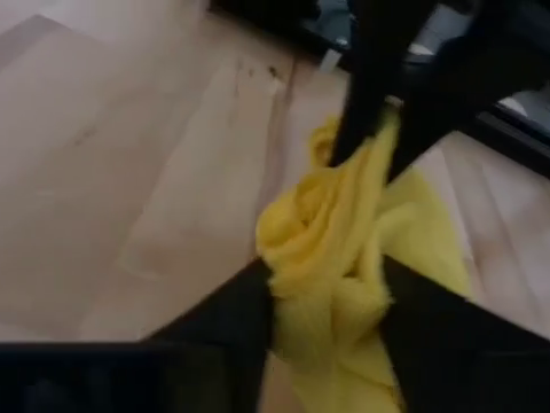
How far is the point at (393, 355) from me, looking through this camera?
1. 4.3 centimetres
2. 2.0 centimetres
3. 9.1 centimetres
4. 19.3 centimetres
3.
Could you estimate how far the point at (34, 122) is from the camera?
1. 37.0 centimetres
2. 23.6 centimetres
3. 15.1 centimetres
3.
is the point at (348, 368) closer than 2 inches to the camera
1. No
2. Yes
1.
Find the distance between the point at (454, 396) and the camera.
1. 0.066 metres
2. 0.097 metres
1.
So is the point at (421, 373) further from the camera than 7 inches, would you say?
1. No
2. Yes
1.
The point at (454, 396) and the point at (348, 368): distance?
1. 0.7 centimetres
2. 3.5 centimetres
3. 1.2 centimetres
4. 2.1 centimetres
2.
